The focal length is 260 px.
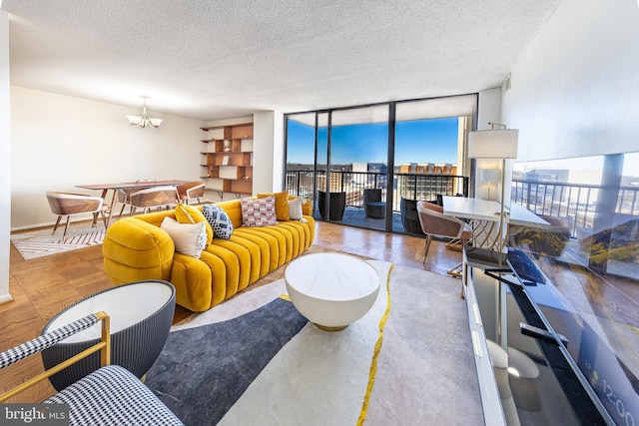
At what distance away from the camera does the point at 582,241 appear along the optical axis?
984mm

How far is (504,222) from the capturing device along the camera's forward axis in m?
2.90

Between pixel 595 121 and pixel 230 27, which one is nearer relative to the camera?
pixel 595 121

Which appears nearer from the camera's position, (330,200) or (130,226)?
(130,226)

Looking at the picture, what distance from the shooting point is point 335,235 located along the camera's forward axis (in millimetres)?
4449

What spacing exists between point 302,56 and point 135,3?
4.84 feet

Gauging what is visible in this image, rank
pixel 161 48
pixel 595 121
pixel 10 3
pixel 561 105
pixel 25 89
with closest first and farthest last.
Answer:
pixel 595 121 < pixel 561 105 < pixel 10 3 < pixel 161 48 < pixel 25 89

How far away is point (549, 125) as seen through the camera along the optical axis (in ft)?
6.12

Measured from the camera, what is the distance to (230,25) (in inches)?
87.4

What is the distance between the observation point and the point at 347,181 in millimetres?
5582

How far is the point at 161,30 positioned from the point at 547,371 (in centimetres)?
352

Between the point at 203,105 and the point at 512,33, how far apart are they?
5.01 meters

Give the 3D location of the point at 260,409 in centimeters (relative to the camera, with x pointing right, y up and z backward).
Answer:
(-29, -95, -123)

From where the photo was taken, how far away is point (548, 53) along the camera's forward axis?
77.3 inches

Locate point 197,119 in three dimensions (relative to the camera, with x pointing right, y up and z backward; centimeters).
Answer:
(-325, 249, -681)

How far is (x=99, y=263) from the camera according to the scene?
9.84 ft

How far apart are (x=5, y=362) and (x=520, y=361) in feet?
5.91

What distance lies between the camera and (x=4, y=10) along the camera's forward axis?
6.73 feet

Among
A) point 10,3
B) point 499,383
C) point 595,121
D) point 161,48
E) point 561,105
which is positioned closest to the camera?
point 499,383

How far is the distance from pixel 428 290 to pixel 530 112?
1848 mm

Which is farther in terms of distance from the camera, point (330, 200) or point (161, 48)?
point (330, 200)

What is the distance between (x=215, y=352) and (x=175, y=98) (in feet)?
15.3

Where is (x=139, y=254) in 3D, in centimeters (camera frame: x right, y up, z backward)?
(-130, -30, -184)
